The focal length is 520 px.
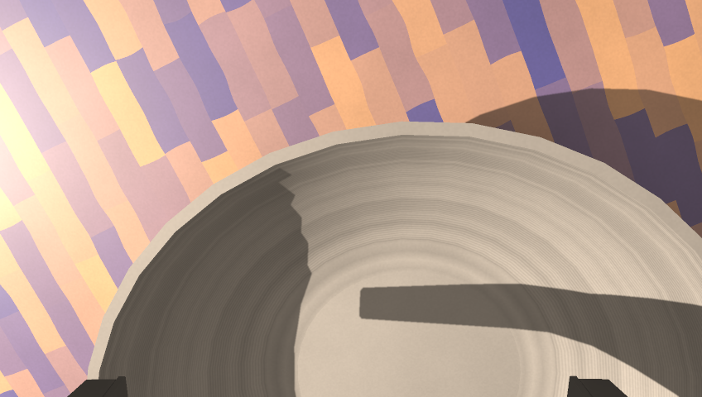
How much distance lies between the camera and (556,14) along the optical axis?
0.150 metres

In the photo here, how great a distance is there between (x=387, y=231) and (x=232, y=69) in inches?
2.74

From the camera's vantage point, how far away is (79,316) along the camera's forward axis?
18.1cm

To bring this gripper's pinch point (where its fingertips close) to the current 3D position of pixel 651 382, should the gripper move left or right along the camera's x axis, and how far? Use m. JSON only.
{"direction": "right", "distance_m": 0.089}

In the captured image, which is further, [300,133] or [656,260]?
[300,133]

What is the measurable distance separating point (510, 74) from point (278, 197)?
0.079 metres

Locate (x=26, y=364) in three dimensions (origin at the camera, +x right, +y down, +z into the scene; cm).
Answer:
(-11.8, 6.0, 18.7)

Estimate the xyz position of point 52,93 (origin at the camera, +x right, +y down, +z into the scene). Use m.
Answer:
(-0.094, -0.033, 0.163)

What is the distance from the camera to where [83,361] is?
0.185m

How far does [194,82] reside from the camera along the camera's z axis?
160mm

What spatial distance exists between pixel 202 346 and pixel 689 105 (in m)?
0.165

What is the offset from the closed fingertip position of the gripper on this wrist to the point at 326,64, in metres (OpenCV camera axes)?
(-0.007, -0.088, 0.032)

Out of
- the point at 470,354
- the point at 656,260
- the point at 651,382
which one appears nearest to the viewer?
the point at 656,260

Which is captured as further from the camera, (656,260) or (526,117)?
(526,117)

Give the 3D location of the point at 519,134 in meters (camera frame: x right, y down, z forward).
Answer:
(0.038, -0.014, 0.115)

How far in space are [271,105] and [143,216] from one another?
57mm

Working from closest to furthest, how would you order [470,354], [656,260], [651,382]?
[656,260] < [651,382] < [470,354]

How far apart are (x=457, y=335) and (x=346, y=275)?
0.042m

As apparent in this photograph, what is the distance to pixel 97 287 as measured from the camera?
0.178 m

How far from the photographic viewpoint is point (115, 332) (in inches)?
5.25

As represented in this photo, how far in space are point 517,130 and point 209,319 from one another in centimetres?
11.1

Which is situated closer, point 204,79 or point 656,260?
point 656,260

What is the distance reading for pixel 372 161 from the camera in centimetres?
13.2

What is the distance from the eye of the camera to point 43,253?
0.176 metres

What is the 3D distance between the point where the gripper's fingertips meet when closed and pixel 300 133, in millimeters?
79

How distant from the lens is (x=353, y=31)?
154 millimetres
